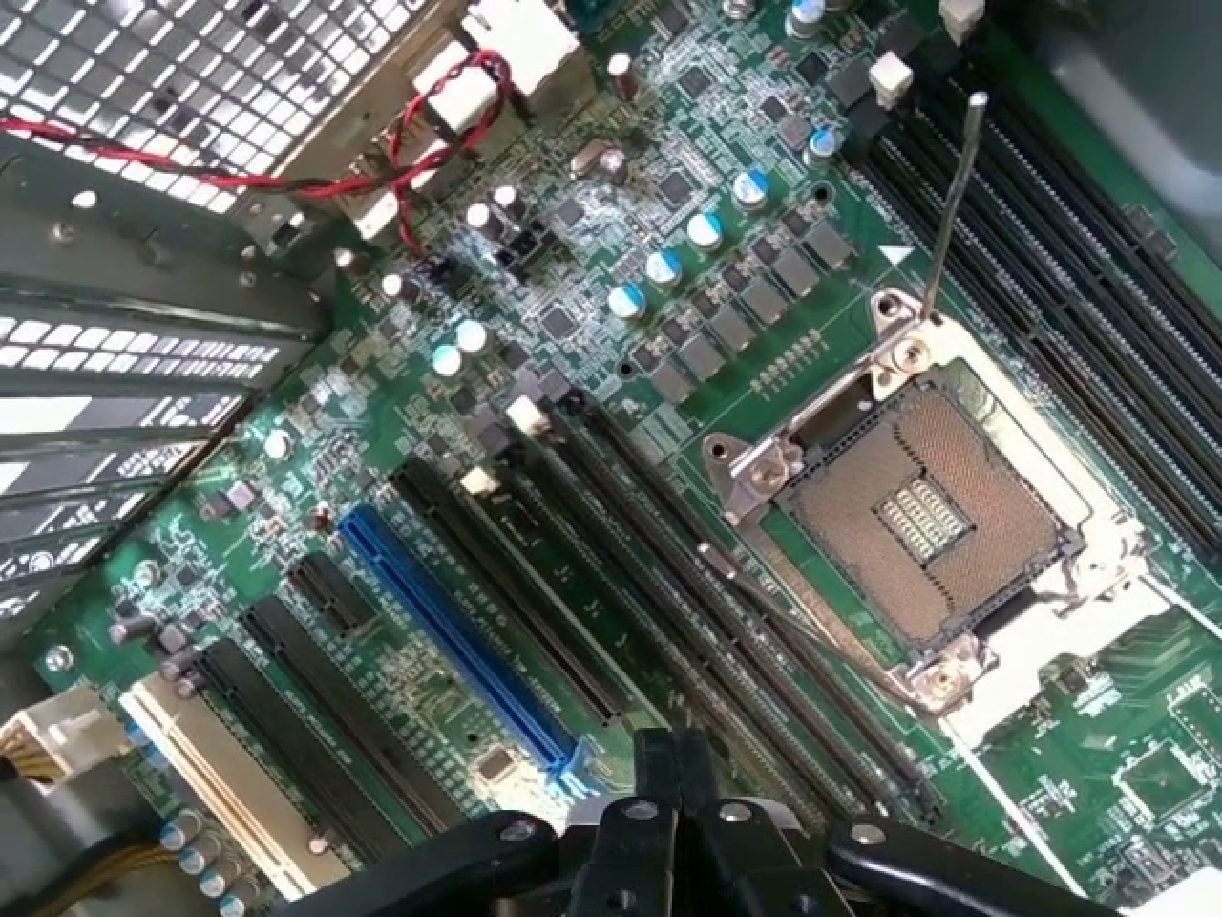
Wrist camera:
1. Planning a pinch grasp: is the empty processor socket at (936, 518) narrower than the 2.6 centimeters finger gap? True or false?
False
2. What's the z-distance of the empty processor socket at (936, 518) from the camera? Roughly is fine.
20 centimeters
